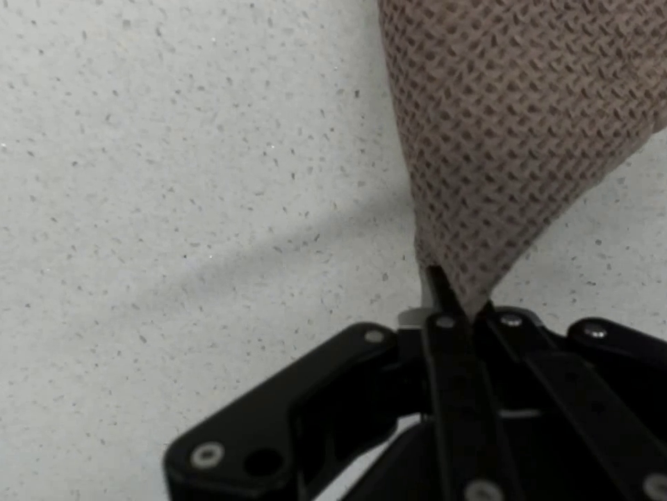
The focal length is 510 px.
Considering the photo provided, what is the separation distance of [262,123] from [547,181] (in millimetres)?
116

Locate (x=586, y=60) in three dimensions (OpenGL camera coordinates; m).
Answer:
(0.079, 0.059, -0.155)

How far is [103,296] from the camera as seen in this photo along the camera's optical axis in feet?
0.862

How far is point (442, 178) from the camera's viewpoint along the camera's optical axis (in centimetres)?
15.7

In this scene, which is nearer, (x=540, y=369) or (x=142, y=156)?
(x=540, y=369)

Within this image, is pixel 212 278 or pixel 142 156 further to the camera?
pixel 212 278

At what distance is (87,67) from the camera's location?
21.3 cm

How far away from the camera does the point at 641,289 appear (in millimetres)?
214

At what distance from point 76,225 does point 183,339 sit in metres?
0.075

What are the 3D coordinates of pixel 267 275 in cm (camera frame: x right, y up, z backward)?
(-3.1, -1.2, -24.1)

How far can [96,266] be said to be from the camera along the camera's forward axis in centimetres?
25.6

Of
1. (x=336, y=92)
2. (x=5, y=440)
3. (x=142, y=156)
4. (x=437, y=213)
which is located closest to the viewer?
(x=437, y=213)

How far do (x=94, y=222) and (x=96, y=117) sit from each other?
5.0 cm

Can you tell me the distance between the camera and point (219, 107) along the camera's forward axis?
0.693 ft

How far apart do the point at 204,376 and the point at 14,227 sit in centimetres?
11.8

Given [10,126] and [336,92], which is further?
[10,126]

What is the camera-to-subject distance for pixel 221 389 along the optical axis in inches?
10.89

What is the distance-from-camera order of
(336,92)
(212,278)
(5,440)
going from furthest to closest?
(5,440)
(212,278)
(336,92)

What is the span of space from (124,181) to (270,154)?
0.231ft

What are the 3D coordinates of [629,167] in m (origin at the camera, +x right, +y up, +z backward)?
(0.116, 0.033, -0.194)

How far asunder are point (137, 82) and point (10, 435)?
0.790 feet

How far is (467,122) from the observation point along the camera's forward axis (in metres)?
0.152

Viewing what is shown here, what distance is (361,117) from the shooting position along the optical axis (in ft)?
0.667
